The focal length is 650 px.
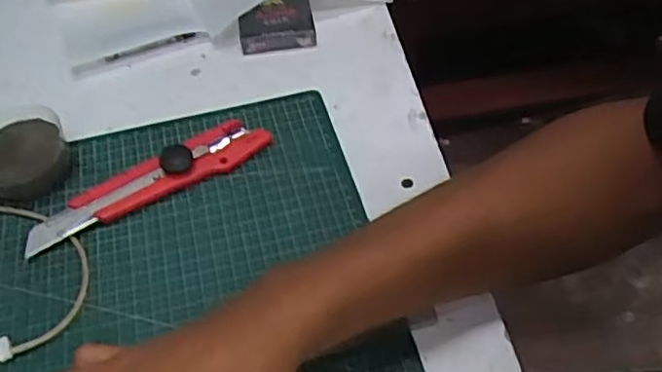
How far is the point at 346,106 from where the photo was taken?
0.49 meters

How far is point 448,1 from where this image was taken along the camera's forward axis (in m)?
0.61

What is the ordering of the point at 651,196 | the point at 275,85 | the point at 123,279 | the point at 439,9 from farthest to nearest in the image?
the point at 439,9 > the point at 275,85 > the point at 123,279 > the point at 651,196

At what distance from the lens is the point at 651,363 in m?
1.10

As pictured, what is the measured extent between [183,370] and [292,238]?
0.15m

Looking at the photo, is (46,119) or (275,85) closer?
(46,119)

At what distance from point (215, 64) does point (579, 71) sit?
2.249 ft

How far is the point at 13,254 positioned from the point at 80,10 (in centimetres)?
27.3

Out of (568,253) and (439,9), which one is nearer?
(568,253)

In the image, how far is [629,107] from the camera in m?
0.35

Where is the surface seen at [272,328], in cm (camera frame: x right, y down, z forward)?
(-2.6, 6.3, 29.1)

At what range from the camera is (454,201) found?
0.32m

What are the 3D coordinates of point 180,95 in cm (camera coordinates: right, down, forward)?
(-11.9, -7.1, 51.5)

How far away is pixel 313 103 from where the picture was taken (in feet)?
1.60

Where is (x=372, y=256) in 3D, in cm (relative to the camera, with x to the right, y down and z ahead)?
(2.0, 3.3, 30.8)

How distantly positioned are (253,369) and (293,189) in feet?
0.57

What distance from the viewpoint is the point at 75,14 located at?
59.3 centimetres

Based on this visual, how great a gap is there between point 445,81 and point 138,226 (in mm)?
650

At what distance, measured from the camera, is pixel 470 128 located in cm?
132.9

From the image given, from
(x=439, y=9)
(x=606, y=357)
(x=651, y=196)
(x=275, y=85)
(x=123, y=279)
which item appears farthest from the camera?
(x=606, y=357)

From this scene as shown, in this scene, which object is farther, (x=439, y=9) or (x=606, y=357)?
(x=606, y=357)

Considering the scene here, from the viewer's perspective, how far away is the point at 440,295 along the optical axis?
1.110 ft

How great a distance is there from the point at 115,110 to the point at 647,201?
0.39 m
